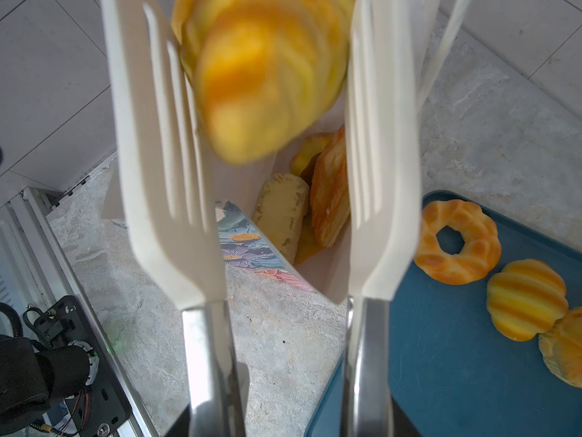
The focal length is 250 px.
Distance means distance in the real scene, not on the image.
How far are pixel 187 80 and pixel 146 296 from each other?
377 mm

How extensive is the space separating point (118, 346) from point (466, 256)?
1.640 ft

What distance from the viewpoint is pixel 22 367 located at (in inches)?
9.72

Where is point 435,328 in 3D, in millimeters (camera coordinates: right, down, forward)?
(185, 132, 310)

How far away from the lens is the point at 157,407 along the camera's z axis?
32.8 centimetres

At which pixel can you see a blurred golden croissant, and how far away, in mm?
(263, 86), 79 mm

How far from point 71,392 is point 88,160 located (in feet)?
1.244

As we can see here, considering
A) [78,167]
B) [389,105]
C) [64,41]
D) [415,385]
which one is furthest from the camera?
[78,167]

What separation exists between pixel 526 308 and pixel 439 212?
0.430 ft

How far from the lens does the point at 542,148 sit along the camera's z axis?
1.179 ft

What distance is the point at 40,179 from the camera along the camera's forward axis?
1.474 ft

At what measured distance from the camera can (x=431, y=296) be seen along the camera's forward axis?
1.052ft

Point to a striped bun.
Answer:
(526, 300)

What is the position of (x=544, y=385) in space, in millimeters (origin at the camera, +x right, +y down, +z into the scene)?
(299, 184, 284)

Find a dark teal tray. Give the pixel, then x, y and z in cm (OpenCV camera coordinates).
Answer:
(443, 360), at (19.0, 16.6, 30.0)

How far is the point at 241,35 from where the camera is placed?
7.8 cm

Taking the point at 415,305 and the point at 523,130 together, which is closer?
the point at 415,305

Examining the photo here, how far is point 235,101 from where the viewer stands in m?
0.079

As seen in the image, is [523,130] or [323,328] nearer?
[323,328]

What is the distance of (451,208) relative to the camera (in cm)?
32.6

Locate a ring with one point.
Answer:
(458,242)
